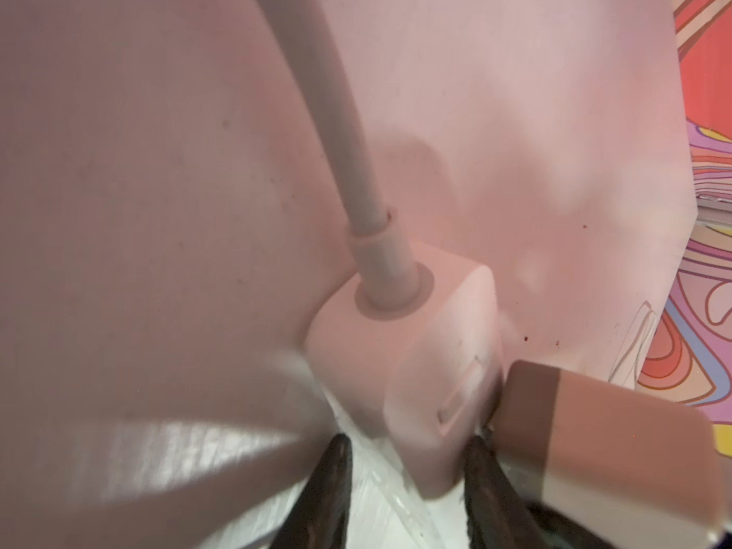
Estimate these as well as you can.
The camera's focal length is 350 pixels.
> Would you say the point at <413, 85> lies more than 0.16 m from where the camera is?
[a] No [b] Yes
[a]
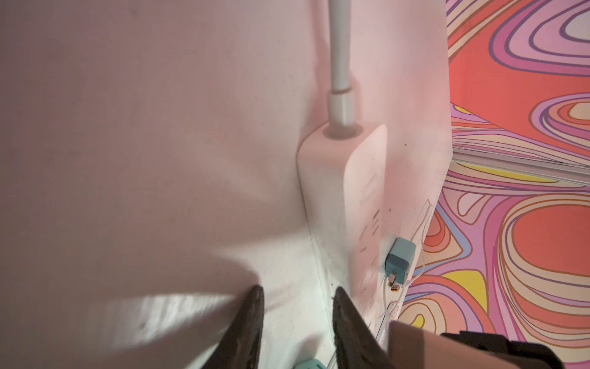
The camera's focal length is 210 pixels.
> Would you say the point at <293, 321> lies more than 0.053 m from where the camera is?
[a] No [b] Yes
[b]
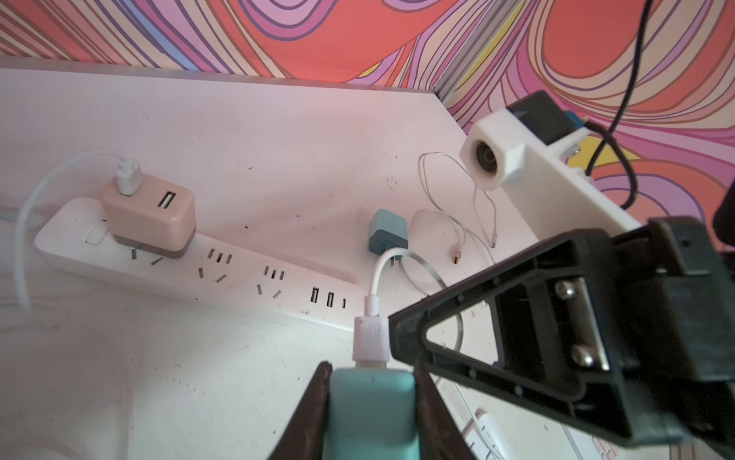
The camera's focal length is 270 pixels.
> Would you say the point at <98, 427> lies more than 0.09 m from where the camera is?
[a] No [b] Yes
[b]
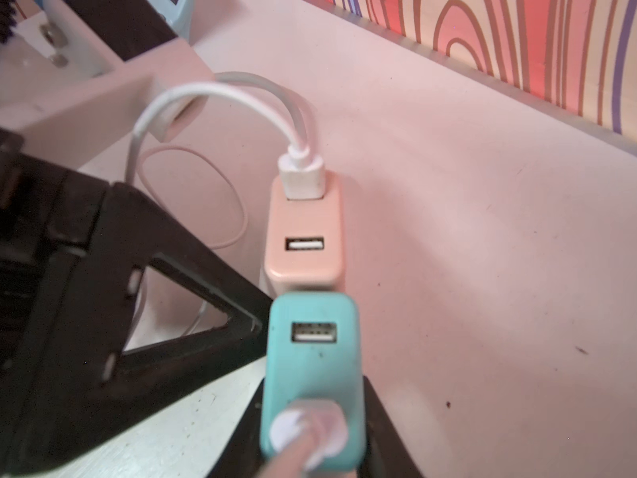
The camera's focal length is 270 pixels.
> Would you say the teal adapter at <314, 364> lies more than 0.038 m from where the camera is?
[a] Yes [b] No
[a]
